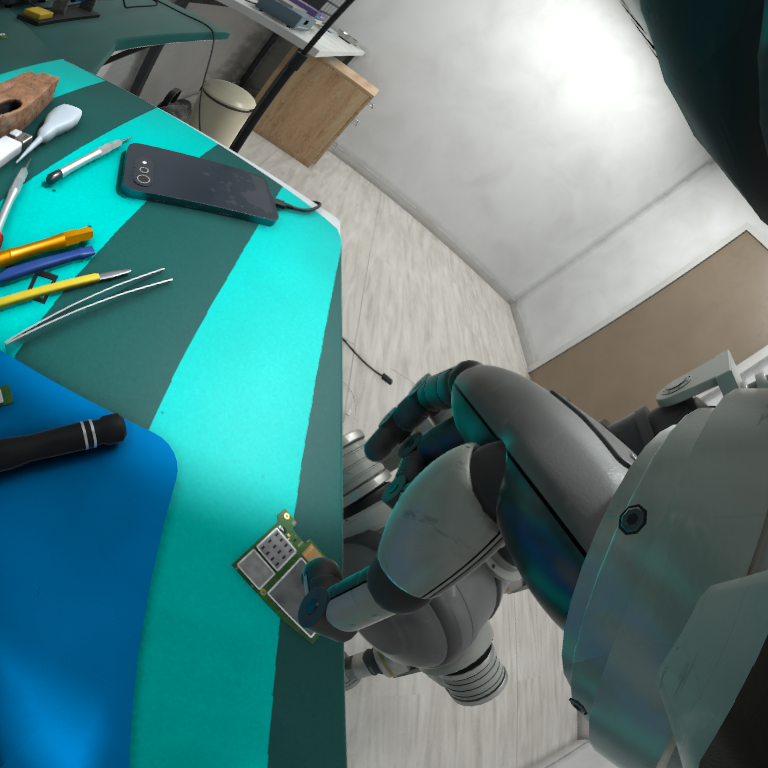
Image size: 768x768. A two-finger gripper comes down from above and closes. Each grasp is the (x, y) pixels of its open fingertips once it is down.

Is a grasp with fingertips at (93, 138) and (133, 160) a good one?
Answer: No

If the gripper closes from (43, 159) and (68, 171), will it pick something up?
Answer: No

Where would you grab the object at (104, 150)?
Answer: [[69, 151], [102, 175]]

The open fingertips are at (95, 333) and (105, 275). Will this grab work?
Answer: No

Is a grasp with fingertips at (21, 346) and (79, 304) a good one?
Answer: No

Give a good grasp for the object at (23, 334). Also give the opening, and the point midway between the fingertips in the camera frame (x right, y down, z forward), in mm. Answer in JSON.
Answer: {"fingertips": [[81, 288], [105, 324]], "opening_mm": 31, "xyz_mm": [-169, -45, 175]}

